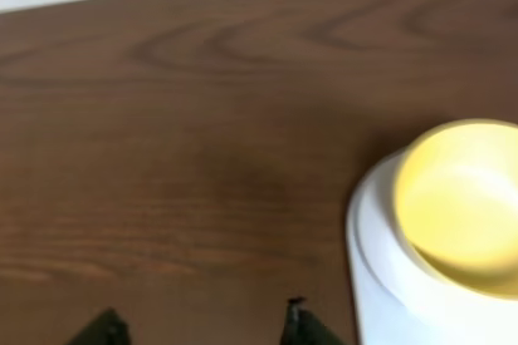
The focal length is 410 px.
Query: Please say if the pale yellow bowl located at (x=498, y=202) is on the left or right of the tool.
Result: right
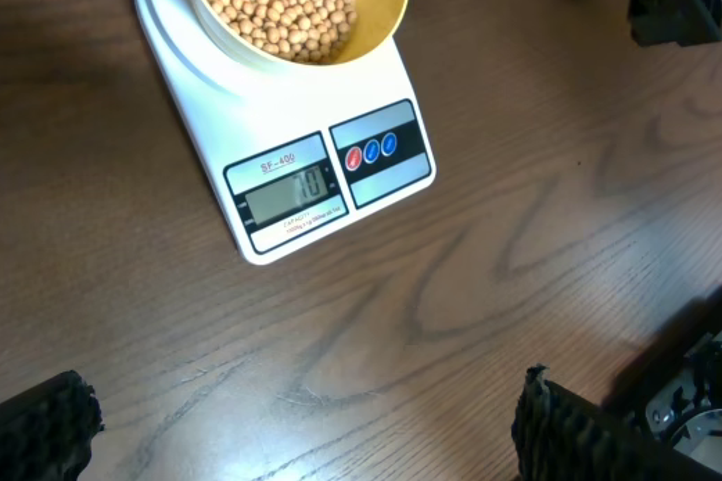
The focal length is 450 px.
Query: Please say if the pale yellow bowl located at (x=225, y=38) is on the left or right of the tool.
Result: left
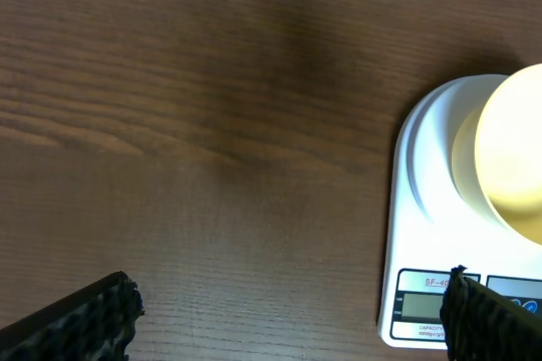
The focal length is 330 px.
Query: Please say if the pale yellow bowl located at (x=532, y=156) is on the left or right of the tool.
Result: right
